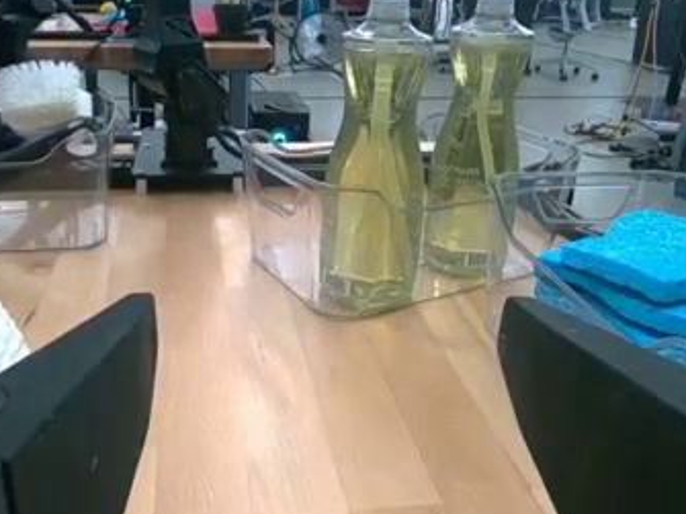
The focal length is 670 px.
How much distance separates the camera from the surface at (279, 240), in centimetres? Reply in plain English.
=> Roughly 54.9 cm.
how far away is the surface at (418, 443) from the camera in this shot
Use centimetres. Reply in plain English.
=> Somewhere near 39.2 cm.
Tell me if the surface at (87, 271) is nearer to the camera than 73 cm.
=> yes
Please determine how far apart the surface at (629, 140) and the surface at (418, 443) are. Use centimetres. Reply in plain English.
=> ~367.8 cm
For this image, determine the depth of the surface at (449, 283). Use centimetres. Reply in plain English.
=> Somewhere near 56.8 cm.
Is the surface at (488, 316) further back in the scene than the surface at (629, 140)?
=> no
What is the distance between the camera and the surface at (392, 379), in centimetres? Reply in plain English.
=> About 44.8 cm.
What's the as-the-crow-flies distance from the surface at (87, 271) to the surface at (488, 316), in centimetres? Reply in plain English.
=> roughly 33.4 cm
